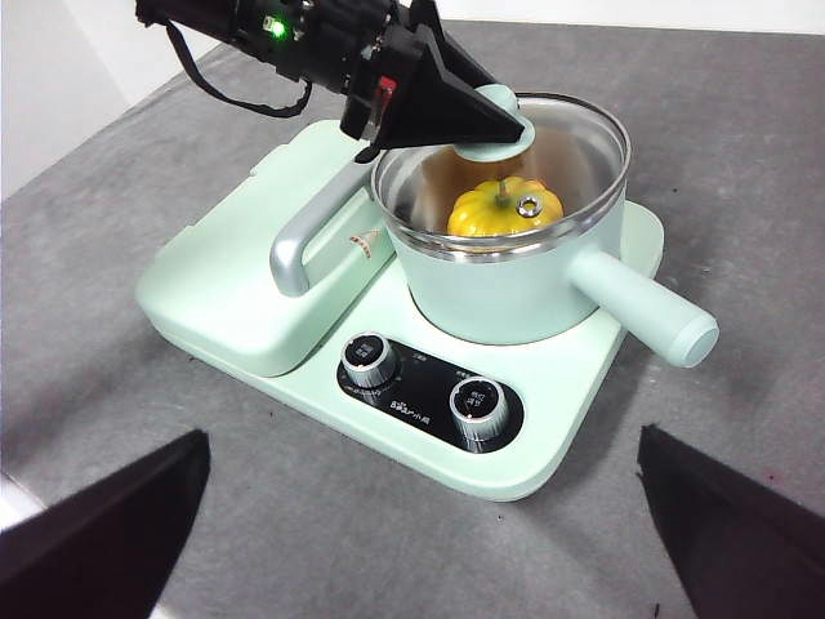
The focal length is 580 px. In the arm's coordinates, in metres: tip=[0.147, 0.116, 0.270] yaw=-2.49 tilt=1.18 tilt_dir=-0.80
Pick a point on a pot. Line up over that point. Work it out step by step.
Pot: pixel (514, 290)
Going straight down, the gripper lands: below the image
Error right in the image ≈ 0.018 m
Error up in the image ≈ 0.184 m
Image right, in the arm's axes = (cos(yaw), sin(yaw)) = (cos(-2.49), sin(-2.49)) = (-0.795, -0.606)
Image up, in the arm's axes = (-sin(yaw), cos(yaw)) = (0.606, -0.795)
Move = error right × image right + error up × image up = 0.018 × (-0.795, -0.606) + 0.184 × (0.606, -0.795) = (0.097, -0.157) m
New position = tip + move = (0.147, 0.116) + (0.097, -0.157) = (0.244, -0.041) m
Length of the move = √(0.097² + (-0.157)²) = 0.185 m
Already lined up (within 0.02 m)? 0.185 ≥ 0.02, so no
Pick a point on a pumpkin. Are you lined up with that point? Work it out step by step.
Pumpkin: pixel (496, 214)
Going straight down, the gripper lands: below the image
Error right in the image ≈ 0.016 m
Error up in the image ≈ 0.245 m
Image right, in the arm's axes = (cos(yaw), sin(yaw)) = (cos(-2.49), sin(-2.49)) = (-0.795, -0.606)
Image up, in the arm's axes = (-sin(yaw), cos(yaw)) = (0.606, -0.795)
Move = error right × image right + error up × image up = 0.016 × (-0.795, -0.606) + 0.245 × (0.606, -0.795) = (0.136, -0.204) m
New position = tip + move = (0.147, 0.116) + (0.136, -0.204) = (0.283, -0.088) m
Length of the move = √(0.136² + (-0.204)²) = 0.245 m
Lined up (within 0.02 m)? 0.245 ≥ 0.02, so no
